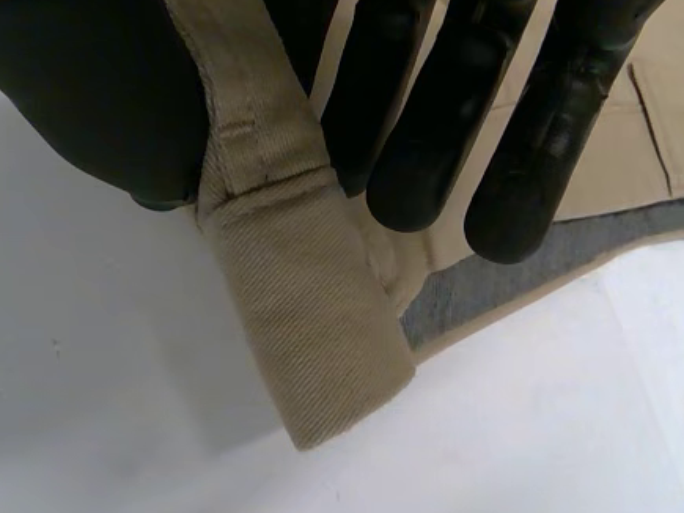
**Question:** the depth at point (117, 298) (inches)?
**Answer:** 5.7

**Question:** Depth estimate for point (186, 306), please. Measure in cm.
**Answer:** 15.2

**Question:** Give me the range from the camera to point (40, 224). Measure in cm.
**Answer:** 13.8

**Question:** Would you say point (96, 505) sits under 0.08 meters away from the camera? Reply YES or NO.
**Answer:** NO

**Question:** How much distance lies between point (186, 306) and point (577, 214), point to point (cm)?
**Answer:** 15.6

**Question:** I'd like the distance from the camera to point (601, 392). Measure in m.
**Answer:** 0.223

